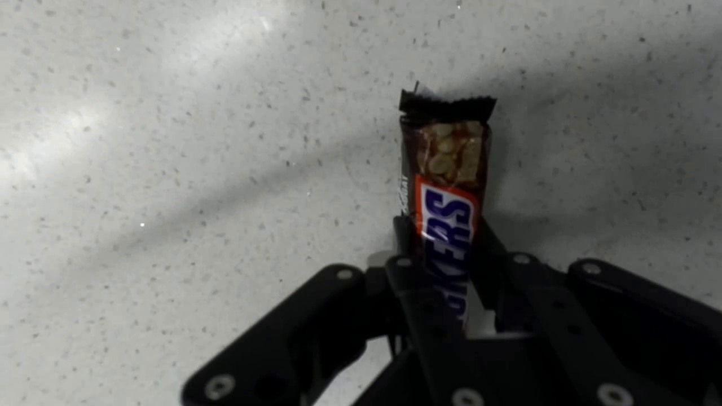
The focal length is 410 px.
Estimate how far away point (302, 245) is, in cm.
19.8
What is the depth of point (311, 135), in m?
0.18
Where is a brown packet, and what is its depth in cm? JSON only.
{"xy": [444, 127], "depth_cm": 14.2}
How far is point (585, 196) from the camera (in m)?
0.18
